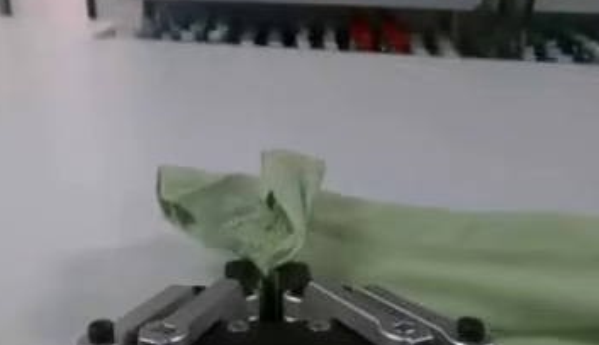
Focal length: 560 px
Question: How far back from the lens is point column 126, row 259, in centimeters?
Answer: About 27.1 cm.

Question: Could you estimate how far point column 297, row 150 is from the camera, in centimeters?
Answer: About 38.6 cm.

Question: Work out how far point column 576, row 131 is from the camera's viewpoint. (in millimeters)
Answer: About 437 mm.

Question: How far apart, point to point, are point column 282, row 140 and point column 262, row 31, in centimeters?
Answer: About 119.1 cm.

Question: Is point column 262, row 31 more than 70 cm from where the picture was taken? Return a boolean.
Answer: True

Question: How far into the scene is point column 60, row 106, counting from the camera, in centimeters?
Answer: About 43.1 cm.

